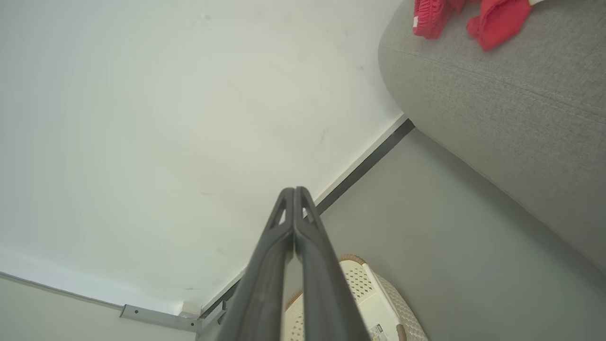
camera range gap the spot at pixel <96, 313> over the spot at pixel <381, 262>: 15 cm.
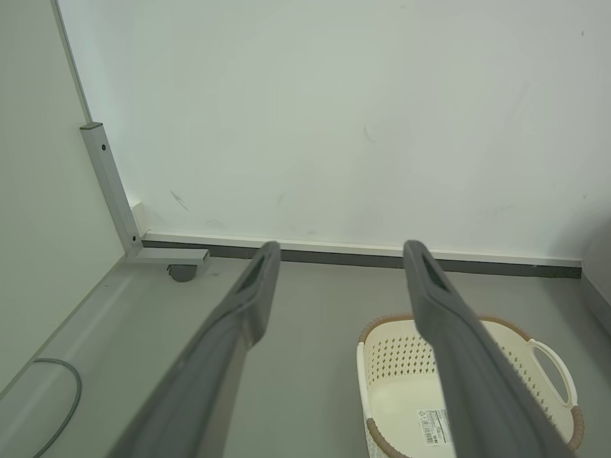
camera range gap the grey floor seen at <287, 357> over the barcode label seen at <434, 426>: 11 cm.
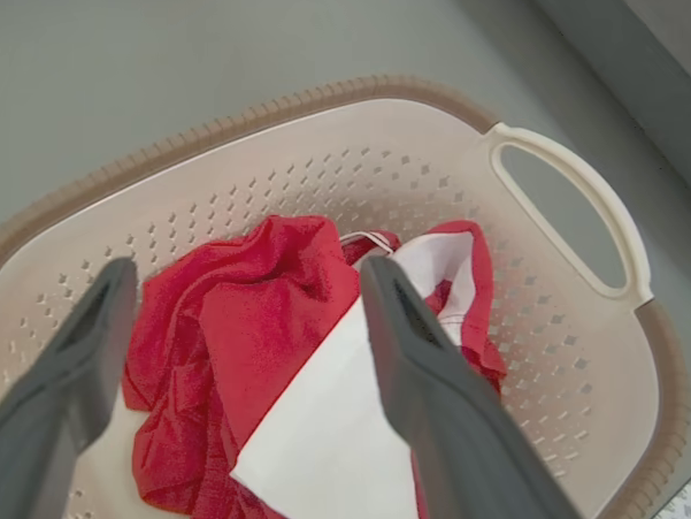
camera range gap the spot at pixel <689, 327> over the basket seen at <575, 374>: 18 cm.
